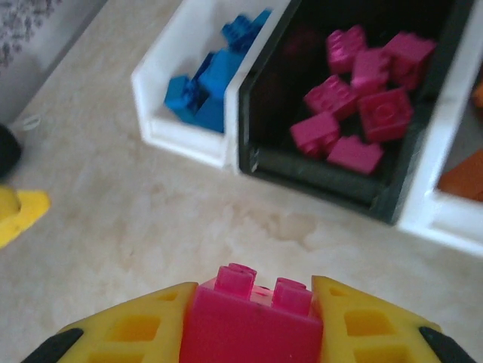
Would the hot-pink square plastic brick at pixel 334,97 go between two walls 8 centimeters apart?
yes
How far does the pink lego brick at pixel 386,113 lie from the point of view of this shot? (Unit: cm) Round it.
Approximately 22 centimeters.
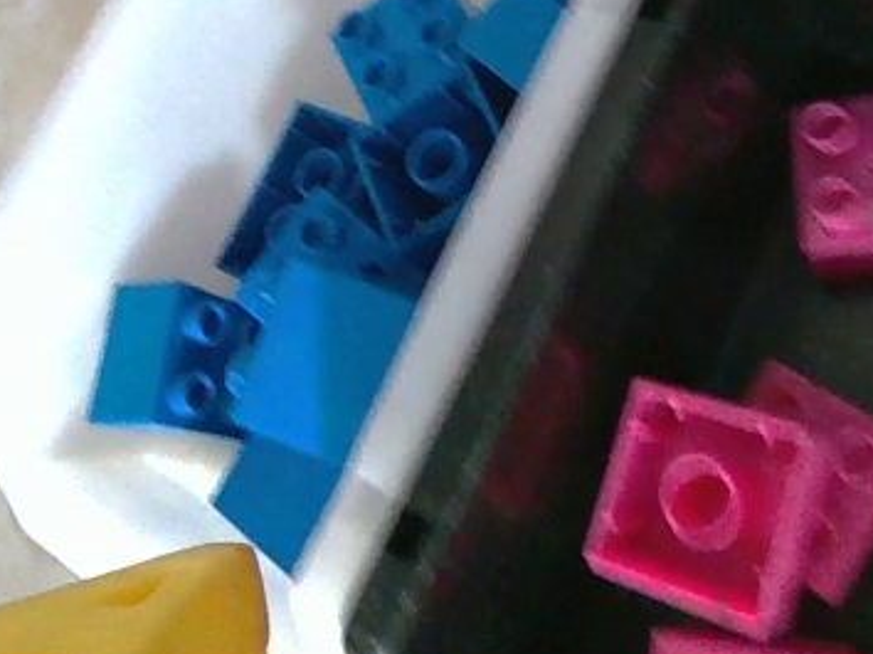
How far does the hot-pink square plastic brick at pixel 713,482 lie from the point of view of this shot? (Unit: cm) Round it.
Approximately 16 centimeters.
